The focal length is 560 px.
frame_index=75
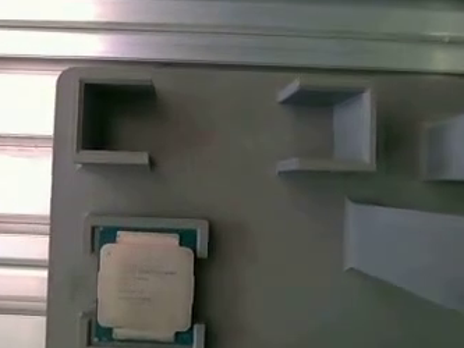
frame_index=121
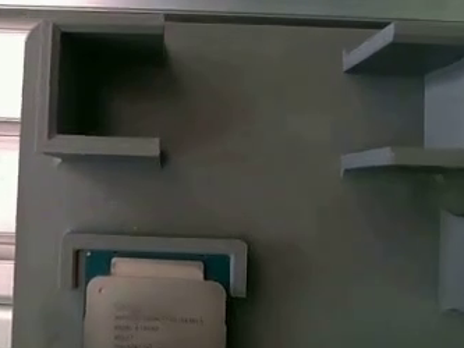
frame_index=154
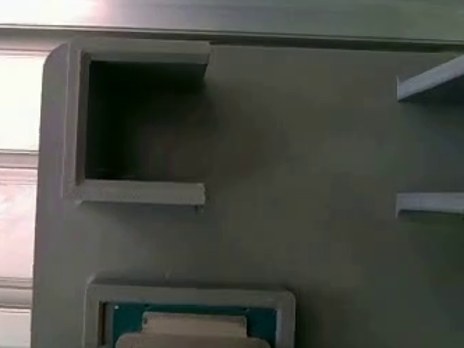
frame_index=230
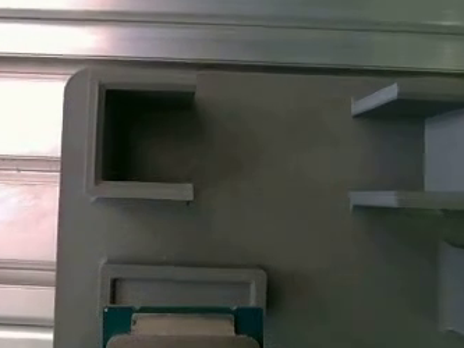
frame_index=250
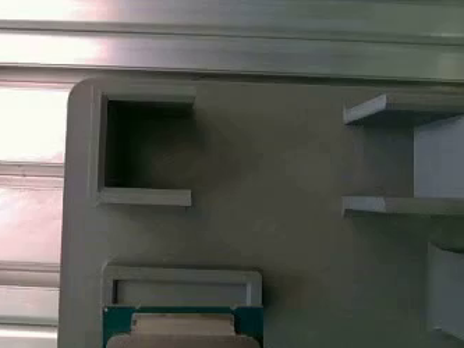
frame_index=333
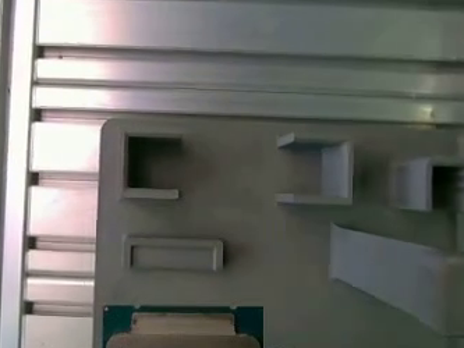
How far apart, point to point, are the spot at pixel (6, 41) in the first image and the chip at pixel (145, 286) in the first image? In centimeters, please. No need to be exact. 14
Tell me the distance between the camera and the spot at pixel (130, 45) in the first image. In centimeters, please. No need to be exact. 27
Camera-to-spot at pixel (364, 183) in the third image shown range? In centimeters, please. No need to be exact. 17
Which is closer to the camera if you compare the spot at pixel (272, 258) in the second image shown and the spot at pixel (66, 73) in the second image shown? spot at pixel (66, 73) in the second image shown
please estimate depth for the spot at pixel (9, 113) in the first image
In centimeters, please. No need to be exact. 26
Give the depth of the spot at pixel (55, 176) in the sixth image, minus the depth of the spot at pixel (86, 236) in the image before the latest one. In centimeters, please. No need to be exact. 13
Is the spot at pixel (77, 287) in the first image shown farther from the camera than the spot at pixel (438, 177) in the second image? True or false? True
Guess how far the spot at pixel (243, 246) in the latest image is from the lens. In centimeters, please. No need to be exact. 34
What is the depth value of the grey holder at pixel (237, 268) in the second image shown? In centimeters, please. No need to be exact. 17
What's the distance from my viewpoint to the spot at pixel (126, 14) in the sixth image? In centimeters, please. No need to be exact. 34
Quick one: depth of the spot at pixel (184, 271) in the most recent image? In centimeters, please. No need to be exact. 33
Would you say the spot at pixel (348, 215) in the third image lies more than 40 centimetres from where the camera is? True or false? False
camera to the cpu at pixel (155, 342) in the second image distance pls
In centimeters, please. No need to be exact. 17
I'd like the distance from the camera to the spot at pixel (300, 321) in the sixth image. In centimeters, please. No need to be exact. 34
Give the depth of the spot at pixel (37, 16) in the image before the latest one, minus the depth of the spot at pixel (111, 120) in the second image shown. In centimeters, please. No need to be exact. 3
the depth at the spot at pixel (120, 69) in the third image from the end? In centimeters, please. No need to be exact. 21
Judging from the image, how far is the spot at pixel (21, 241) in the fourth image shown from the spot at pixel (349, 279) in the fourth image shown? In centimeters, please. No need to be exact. 12
